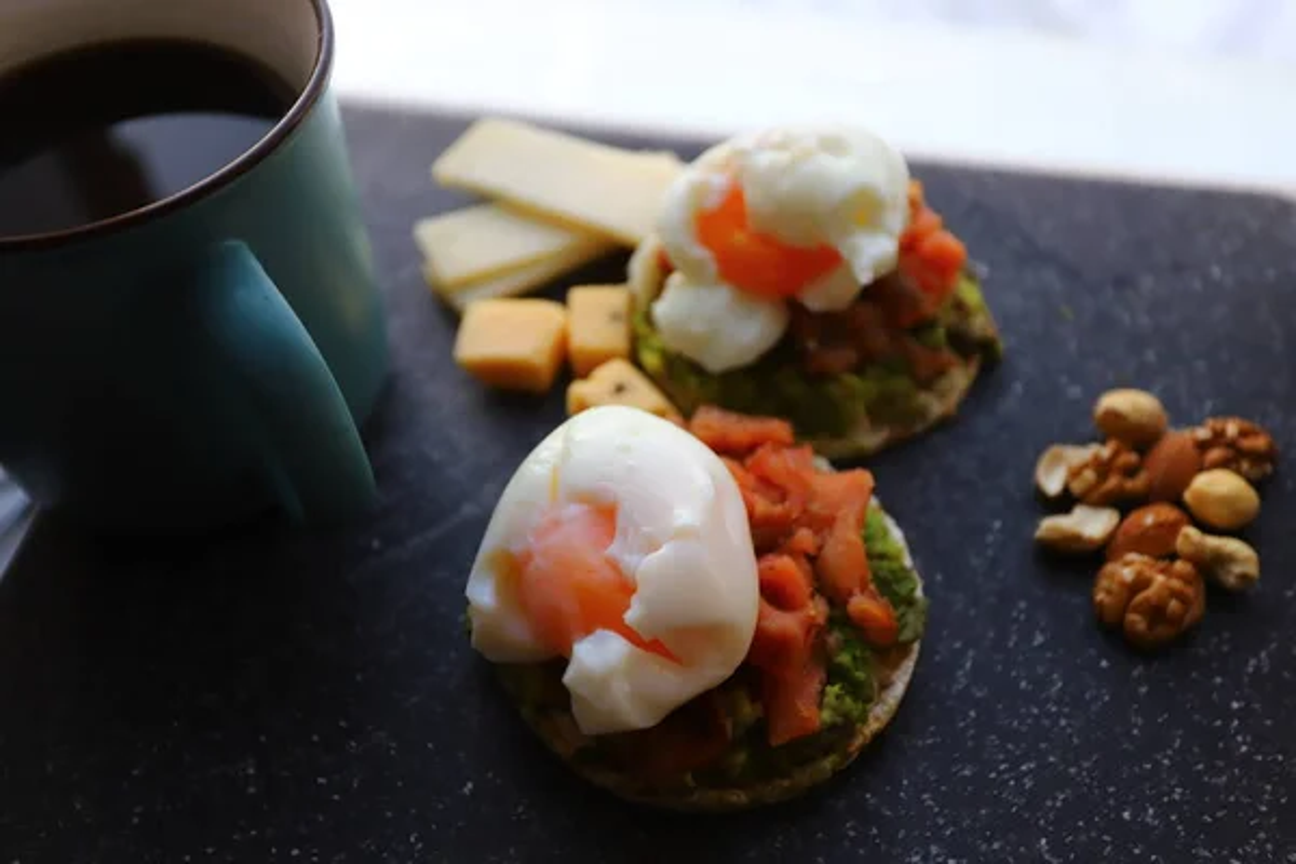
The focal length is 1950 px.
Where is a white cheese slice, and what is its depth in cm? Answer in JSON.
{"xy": [560, 176], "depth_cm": 48.4}
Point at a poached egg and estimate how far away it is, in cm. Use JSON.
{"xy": [618, 567], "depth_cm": 37.8}
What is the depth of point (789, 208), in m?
0.422
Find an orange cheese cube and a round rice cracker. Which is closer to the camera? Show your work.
Orange cheese cube: at (618, 389), depth ≈ 44.0 cm
Round rice cracker: at (770, 787), depth ≈ 39.2 cm
Comparison: 39.2 < 44.0
Answer: round rice cracker
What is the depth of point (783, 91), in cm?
57.7
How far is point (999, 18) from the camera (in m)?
0.608
